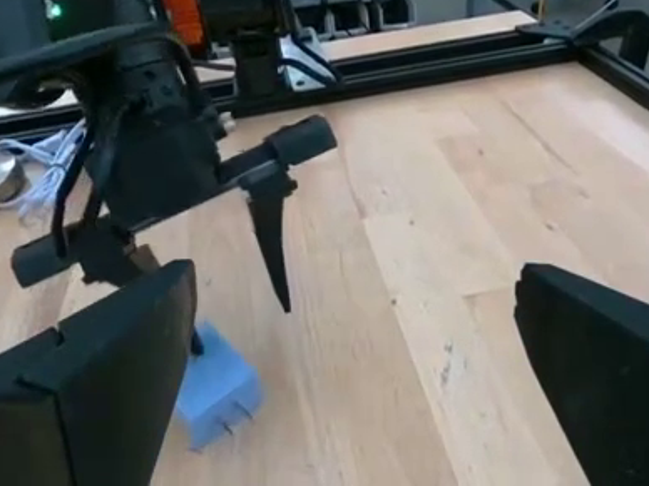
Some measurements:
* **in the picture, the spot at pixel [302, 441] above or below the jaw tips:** below
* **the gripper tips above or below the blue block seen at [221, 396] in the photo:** above
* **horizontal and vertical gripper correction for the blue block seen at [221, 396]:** left: 5 cm, down: 15 cm
